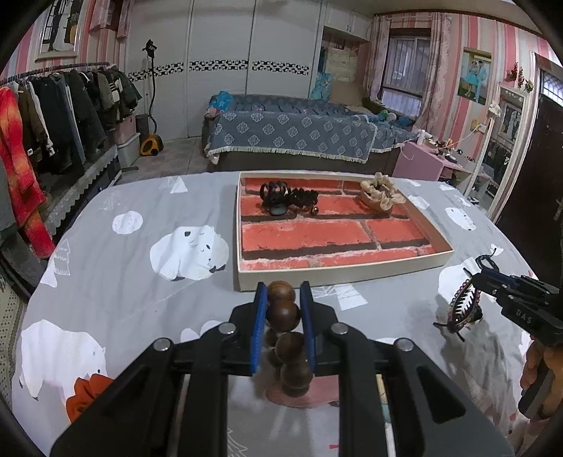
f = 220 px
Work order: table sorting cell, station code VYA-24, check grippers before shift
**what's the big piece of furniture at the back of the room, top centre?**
a bed with a patterned cover

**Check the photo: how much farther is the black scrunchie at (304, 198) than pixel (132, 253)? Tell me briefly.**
0.117 m.

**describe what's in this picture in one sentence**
A robot gripper holds a shiny brown bunched object over a table with a grey and white cloth and a shallow brick-pattern tray, with a second gripper at the right and a bedroom behind.

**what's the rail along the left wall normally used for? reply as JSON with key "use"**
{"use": "hanging clothes"}

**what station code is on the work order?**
VYA-24

